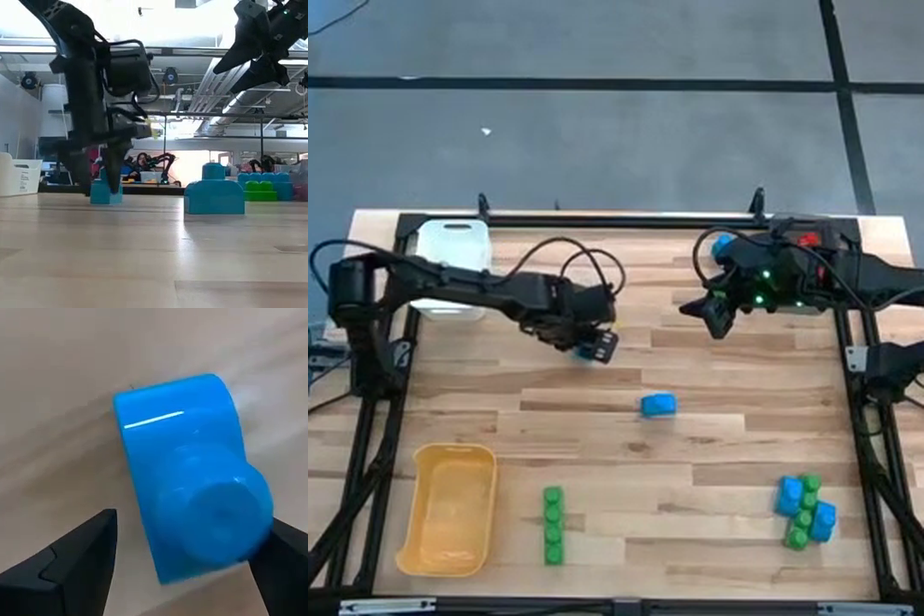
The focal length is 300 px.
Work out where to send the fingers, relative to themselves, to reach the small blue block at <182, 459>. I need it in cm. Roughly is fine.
0cm to the left; 3cm up; 2cm back
